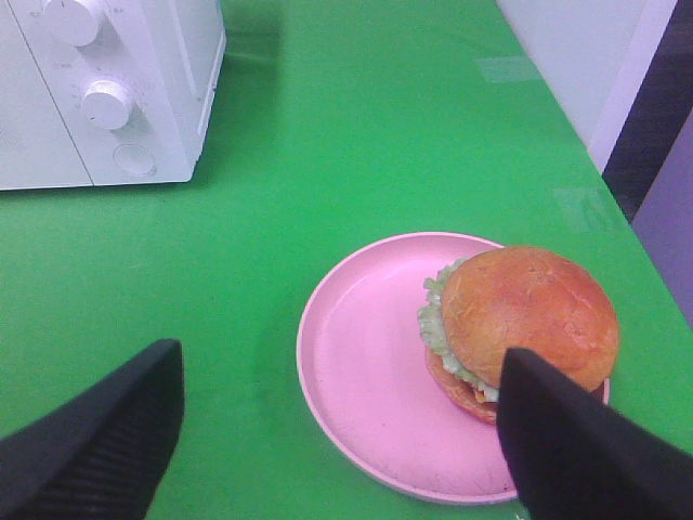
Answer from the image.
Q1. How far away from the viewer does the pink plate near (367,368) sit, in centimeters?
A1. 39.4 cm.

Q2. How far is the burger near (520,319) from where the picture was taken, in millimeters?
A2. 312 mm.

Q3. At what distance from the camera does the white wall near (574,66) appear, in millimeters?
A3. 584 mm.

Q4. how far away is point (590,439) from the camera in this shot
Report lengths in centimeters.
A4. 8.6 cm.

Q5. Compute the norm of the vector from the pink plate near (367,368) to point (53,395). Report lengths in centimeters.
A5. 22.3 cm.

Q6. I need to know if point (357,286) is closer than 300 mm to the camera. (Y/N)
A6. N.

